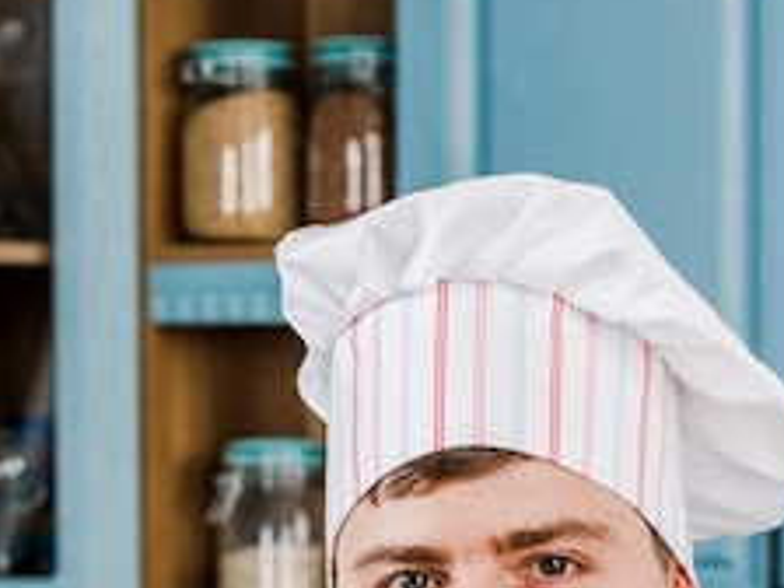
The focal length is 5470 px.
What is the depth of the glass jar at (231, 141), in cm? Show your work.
Endpoints: (239, 38), (238, 243)
True span: about 14.2 cm
Span in the image = sqrt((239 - 238)^2 + (243 - 38)^2) = 205 px
Distance = focal length * true span / span in the image = 5470 * 14.2 / 205 = 378.9 cm
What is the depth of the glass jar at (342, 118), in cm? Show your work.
Endpoints: (348, 36), (347, 220)
True span: about 12.6 cm
Span in the image = sqrt((348 - 347)^2 + (220 - 36)^2) = 184 px
Distance = focal length * true span / span in the image = 5470 * 12.6 / 184 = 374.6 cm
